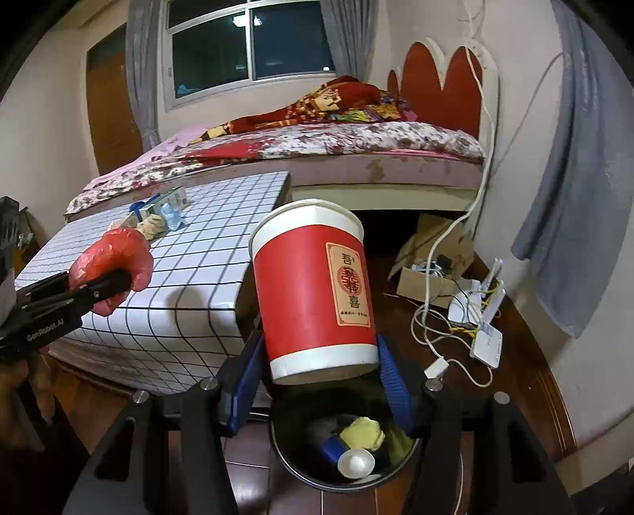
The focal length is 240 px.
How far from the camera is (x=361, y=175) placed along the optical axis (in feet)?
2.384

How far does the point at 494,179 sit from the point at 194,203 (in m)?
1.002

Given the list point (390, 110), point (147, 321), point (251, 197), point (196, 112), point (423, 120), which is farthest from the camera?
point (196, 112)

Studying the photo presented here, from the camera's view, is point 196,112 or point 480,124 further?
point 196,112

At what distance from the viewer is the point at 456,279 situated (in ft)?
2.407

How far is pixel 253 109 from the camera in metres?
1.736

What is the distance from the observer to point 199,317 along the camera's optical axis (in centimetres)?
23.9

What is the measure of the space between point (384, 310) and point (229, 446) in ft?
2.075

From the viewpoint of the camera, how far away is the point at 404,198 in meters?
0.786

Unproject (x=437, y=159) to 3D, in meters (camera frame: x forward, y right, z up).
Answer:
(0.683, 0.395, 0.381)

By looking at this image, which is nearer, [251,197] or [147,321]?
[147,321]

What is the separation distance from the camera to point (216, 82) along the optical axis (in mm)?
1573

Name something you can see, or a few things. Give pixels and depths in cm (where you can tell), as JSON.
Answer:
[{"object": "bin", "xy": [289, 456]}, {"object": "red paper cup", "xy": [317, 293], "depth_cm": 10.1}]

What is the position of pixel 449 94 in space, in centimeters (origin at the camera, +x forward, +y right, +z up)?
(74.8, 58.1, 79.6)

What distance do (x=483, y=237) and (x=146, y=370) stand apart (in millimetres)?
1149

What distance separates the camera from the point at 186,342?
10.19 inches

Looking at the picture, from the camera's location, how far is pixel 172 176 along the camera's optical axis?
2.259ft

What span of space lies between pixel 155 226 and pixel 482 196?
105.6 centimetres
